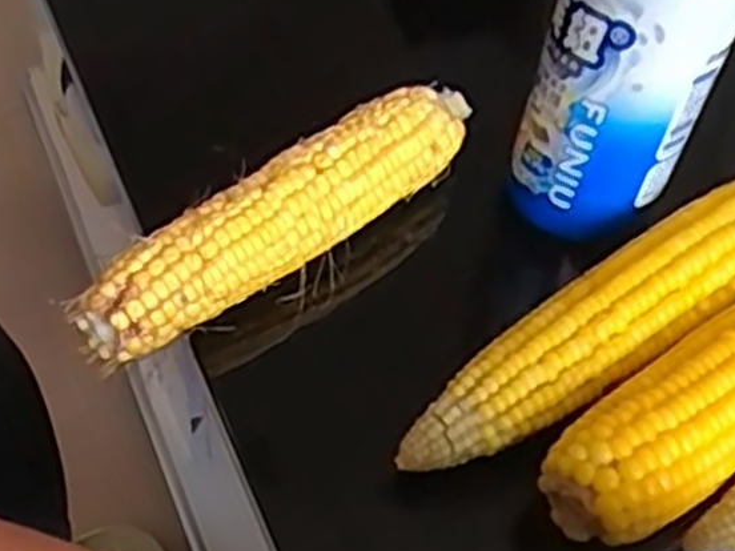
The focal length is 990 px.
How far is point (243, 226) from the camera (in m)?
0.392
